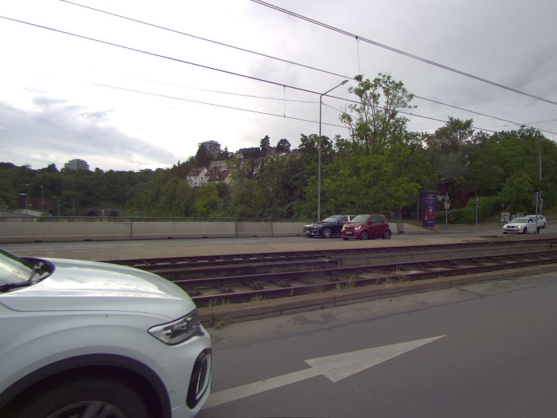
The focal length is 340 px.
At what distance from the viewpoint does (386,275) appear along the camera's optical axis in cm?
762

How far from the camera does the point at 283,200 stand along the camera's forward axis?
148ft

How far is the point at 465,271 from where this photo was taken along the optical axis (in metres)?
8.82

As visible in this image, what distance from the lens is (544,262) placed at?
9.13 meters

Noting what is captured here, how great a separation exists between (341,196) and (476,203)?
31393 millimetres

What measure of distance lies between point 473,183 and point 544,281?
237 feet

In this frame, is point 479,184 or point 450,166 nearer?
point 450,166

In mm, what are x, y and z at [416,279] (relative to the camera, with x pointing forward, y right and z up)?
(6581, 2697, -1321)

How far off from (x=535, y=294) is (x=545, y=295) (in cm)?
15

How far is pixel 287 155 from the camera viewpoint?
48797mm

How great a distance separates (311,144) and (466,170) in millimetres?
28224

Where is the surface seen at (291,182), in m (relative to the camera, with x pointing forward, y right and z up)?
(44.60, 1.71, 3.36)

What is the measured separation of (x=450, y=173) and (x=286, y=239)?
1951 inches

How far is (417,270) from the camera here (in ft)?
26.8

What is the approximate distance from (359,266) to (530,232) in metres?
23.2

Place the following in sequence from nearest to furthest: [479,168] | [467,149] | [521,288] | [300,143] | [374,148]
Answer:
[521,288] < [374,148] < [300,143] < [479,168] < [467,149]

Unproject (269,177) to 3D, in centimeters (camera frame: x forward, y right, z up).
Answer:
(4675, -107, 418)

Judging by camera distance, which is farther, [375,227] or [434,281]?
[375,227]

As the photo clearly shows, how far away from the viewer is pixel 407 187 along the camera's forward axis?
34.7m

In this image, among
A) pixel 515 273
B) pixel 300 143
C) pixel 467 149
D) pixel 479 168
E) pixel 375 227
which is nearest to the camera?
pixel 515 273

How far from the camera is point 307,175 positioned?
141 ft

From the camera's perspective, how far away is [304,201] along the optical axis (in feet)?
127

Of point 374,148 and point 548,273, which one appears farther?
point 374,148
